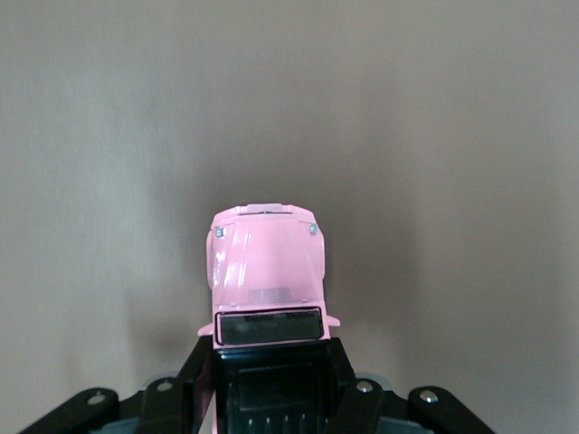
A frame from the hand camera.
What depth would a depth sensor at the camera report for the spot at pixel (488,399)?
Answer: 19.9 cm
What depth would a depth sensor at the camera report for the spot at pixel (159,163)?
Answer: 16.2 cm
What depth would a depth sensor at the camera report for the spot at pixel (204,61)?
Answer: 16.5 cm
What depth would a depth sensor at the camera report for the spot at pixel (239,403)?
Answer: 12.2 cm
What depth would a depth sensor at the camera report for the spot at pixel (149,416)?
Answer: 9.4 cm
